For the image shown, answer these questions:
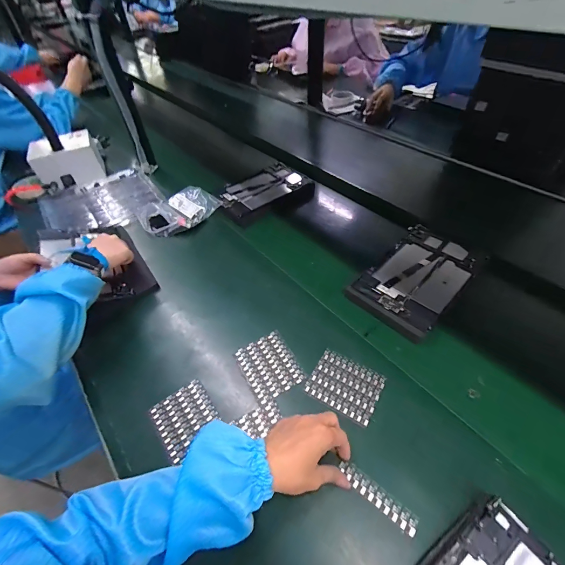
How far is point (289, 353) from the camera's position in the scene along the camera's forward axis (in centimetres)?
50.4

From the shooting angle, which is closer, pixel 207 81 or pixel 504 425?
pixel 504 425

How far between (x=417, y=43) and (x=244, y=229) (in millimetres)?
1065

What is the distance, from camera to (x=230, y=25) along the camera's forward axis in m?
1.466

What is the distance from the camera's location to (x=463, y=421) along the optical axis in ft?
1.375

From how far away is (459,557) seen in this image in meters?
0.313

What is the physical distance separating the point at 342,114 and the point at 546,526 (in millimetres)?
1224

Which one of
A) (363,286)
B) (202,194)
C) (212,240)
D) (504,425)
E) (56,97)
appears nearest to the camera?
(504,425)

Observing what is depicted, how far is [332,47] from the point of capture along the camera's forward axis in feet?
5.103

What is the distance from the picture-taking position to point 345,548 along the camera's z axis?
343 mm

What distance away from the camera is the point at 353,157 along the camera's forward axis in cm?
114.2

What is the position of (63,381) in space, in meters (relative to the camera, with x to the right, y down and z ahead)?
(-0.419, 0.190, 0.592)

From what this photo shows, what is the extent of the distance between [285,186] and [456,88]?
92.0 cm

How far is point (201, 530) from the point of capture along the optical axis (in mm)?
306

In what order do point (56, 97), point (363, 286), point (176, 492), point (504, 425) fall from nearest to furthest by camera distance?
point (176, 492), point (504, 425), point (363, 286), point (56, 97)

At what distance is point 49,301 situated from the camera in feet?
1.459

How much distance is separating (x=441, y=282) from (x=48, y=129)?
1.115 m

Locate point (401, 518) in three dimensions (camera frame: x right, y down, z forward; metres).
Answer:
(0.137, 0.271, 0.355)

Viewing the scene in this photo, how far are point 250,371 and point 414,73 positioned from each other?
133.8 centimetres

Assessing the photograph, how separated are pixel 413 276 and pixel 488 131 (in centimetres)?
52.7

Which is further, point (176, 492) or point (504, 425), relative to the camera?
point (504, 425)

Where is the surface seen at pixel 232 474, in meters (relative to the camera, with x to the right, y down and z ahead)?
(-0.052, 0.196, 0.317)

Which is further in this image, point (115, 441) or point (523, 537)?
point (115, 441)
